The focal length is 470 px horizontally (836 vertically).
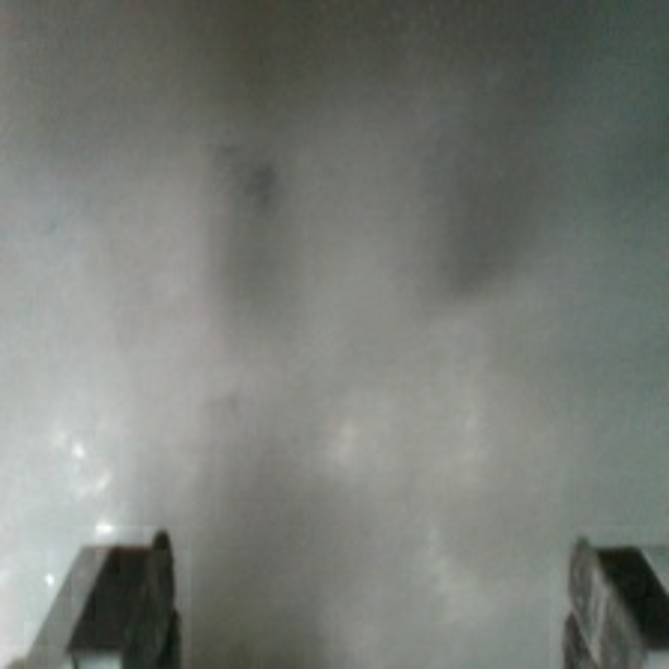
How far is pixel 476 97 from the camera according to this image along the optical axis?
99 mm

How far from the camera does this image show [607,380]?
0.383 feet

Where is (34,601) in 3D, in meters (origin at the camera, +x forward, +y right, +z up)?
(0.118, -0.076, -0.038)

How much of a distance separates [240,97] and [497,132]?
5.4 cm

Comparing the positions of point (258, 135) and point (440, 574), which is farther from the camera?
point (440, 574)

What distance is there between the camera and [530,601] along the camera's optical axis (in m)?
0.130

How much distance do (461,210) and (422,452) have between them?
0.035 metres

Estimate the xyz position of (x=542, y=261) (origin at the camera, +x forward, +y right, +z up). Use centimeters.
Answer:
(10.8, 4.6, 0.9)

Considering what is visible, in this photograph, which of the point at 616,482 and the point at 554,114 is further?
the point at 616,482

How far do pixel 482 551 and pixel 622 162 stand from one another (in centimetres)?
6.3

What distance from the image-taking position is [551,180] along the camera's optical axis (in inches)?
4.10

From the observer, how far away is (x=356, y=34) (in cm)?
9.4

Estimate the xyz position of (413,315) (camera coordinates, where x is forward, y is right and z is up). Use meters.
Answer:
(0.109, 0.017, 0.002)

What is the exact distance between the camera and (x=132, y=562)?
73 millimetres

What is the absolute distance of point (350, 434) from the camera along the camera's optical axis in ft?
0.376

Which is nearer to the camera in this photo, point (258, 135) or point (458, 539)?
point (258, 135)

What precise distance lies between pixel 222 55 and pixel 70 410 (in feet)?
0.189

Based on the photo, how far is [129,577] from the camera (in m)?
0.071

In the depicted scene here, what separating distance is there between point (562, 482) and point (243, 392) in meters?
0.082

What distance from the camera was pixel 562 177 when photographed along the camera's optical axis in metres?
0.104

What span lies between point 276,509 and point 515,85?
0.078 meters
